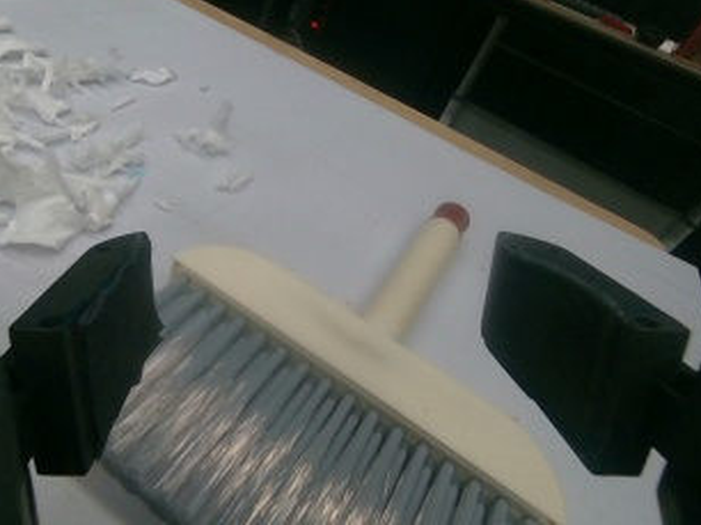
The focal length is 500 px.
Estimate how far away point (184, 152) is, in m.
0.30
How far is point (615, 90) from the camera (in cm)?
137.9
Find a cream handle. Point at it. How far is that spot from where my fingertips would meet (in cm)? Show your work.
Where the fingertips would meet: pixel (320, 278), depth ≈ 11.2 cm
Cream handle: pixel (408, 285), depth ≈ 25.8 cm
Ahead = object depth - fingertip depth = 25.8 - 11.2 = 14.6 cm
Right of the fingertips ≈ 5.7 cm
Down from the fingertips ≈ 1.2 cm
Straight-line distance = √(ahead² + right² + down²) = √(14.6² + 5.7² + 1.2²) = 15.7 cm
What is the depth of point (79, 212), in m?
0.23
